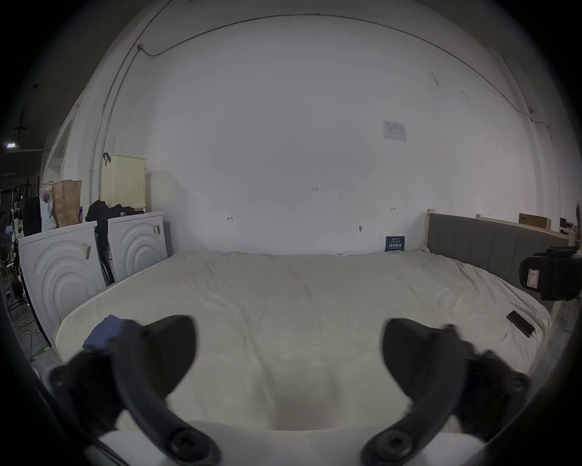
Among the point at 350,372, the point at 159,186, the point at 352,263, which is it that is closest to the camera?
the point at 350,372

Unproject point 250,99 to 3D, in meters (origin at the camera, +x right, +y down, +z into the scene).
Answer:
(-0.331, -1.086, 1.089)

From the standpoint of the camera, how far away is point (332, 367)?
30.2cm

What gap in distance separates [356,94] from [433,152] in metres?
0.82

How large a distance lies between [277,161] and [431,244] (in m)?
1.31

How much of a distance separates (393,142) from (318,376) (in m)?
1.49

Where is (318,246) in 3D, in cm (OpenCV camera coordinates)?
(19.9, 8.9, 124.5)

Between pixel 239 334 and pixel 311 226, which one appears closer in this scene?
pixel 239 334

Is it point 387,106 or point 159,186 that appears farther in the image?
point 159,186

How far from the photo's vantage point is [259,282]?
734 mm

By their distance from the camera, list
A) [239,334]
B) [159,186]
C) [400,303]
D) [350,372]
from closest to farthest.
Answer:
[350,372] → [239,334] → [400,303] → [159,186]

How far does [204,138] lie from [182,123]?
347mm

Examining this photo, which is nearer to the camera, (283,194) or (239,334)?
(239,334)

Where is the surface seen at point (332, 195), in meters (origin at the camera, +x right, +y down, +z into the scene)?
(0.293, -0.275, 1.185)

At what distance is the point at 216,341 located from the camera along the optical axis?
1.223ft

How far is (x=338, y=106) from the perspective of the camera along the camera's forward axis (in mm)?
1061

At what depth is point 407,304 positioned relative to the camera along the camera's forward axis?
493 mm

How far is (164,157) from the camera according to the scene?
1.22 m

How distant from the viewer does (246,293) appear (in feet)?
2.09

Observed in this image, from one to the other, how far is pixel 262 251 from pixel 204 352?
3.165 feet

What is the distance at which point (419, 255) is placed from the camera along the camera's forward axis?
0.97m

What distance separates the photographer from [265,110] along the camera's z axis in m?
1.10

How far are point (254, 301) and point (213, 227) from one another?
0.90 m
